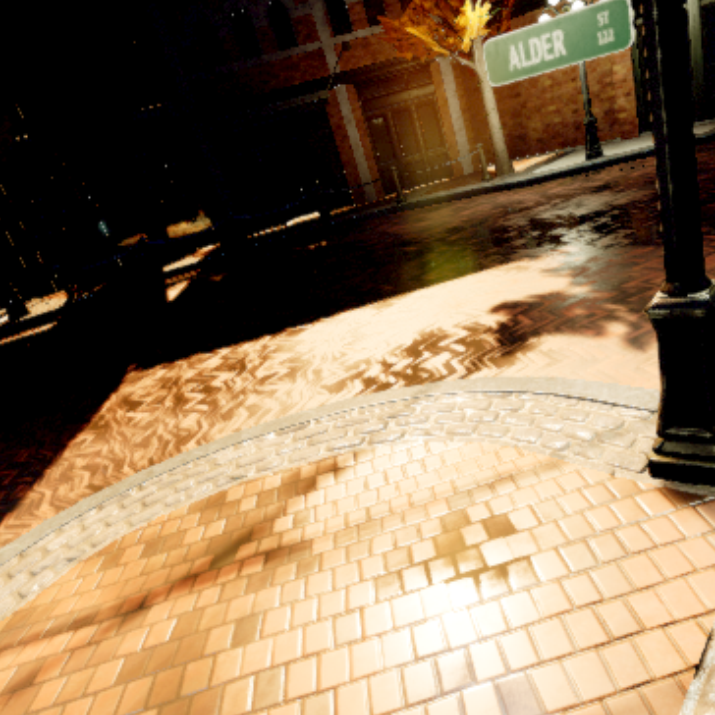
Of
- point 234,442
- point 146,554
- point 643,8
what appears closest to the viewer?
point 643,8

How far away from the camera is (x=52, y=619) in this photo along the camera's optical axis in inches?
139

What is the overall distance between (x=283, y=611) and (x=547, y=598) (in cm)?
119

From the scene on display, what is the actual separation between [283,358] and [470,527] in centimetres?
446

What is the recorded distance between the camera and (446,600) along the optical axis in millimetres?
2505

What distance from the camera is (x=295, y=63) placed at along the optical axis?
18.4 metres

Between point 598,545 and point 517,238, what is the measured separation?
24.6ft

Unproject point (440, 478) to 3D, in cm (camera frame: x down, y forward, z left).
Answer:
(72, 363, -50)

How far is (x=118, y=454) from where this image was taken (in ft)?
19.1

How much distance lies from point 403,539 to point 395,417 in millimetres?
1590

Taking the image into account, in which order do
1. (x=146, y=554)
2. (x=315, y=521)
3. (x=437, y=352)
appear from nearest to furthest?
(x=315, y=521) < (x=146, y=554) < (x=437, y=352)

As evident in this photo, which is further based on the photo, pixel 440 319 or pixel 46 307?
pixel 46 307

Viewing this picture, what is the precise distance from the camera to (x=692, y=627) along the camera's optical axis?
1.97 meters

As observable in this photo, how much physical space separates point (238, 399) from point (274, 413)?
761 millimetres

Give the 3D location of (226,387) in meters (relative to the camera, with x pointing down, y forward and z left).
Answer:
(0.35, 6.75, 1.29)

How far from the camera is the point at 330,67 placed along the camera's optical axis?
59.9 feet

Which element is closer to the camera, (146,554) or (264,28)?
(146,554)

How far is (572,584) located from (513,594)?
0.79 ft

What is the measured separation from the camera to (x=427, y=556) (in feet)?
9.32

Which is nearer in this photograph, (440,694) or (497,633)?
(440,694)

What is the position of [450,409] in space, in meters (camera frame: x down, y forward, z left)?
(0.39, 4.44, -0.69)

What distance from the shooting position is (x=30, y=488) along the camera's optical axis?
18.6ft

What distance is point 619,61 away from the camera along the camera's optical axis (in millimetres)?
15531
